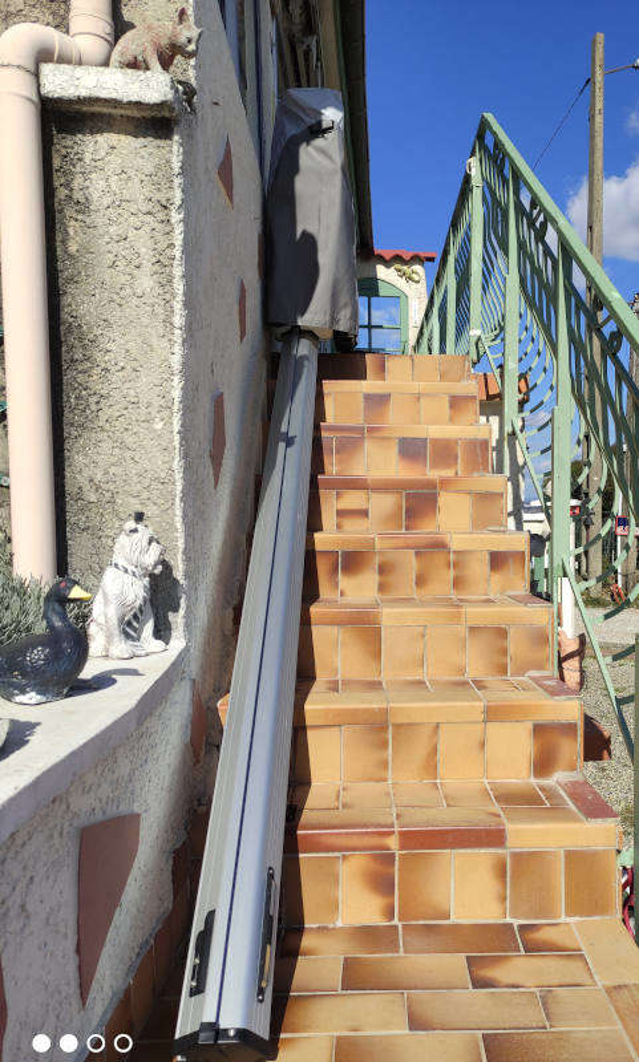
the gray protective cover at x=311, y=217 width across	39.4 centimetres
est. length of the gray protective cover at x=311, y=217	108.7 centimetres
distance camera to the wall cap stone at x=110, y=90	171.4 centimetres
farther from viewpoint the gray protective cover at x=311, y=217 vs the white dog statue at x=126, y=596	The gray protective cover
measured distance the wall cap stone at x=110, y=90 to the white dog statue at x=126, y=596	113.7 centimetres
